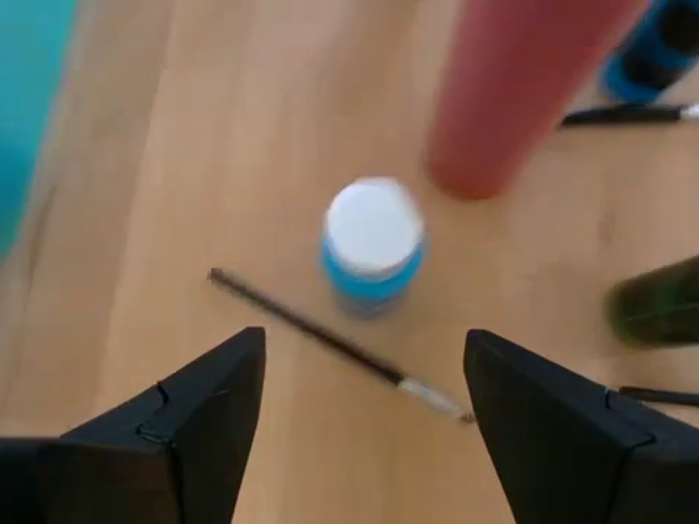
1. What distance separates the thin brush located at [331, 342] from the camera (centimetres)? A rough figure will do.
22 centimetres.
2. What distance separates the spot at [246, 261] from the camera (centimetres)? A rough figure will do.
23 centimetres.
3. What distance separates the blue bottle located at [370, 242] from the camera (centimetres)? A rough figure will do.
13 centimetres.
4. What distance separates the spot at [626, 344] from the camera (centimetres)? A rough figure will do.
22 centimetres.
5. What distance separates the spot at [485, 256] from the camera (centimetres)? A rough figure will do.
23 centimetres.
